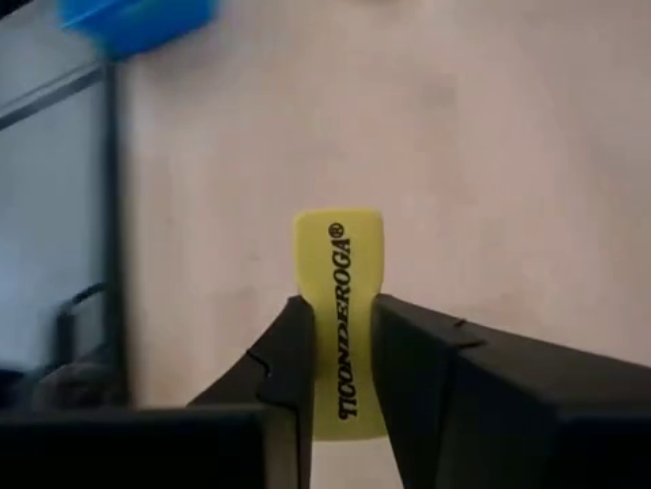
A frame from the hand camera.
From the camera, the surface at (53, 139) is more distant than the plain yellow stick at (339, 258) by 0.26m.
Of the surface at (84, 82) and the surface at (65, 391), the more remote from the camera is the surface at (84, 82).
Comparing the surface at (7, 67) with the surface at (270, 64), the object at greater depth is the surface at (7, 67).
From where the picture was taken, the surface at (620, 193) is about 0.22m away.
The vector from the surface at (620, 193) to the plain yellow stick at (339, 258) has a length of 0.18m.
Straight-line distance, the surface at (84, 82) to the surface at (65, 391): 0.26m.
